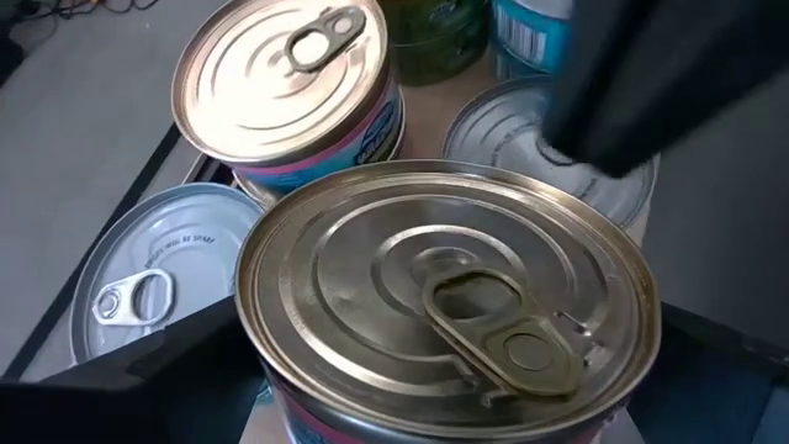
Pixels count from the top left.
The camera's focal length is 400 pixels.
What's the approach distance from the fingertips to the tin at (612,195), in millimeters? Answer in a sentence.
The approach-axis offset between the TCP and the tin at (612,195) is 80 millimeters.
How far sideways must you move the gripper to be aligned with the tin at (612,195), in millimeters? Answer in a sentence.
I need to move sideways to line up with the tin at (612,195), and the move is 88 millimeters right.
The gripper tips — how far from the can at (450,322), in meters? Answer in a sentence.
Measured at the fingertips, my distance to the can at (450,322) is 0.039 meters.
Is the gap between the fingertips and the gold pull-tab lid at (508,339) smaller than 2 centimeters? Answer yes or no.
No
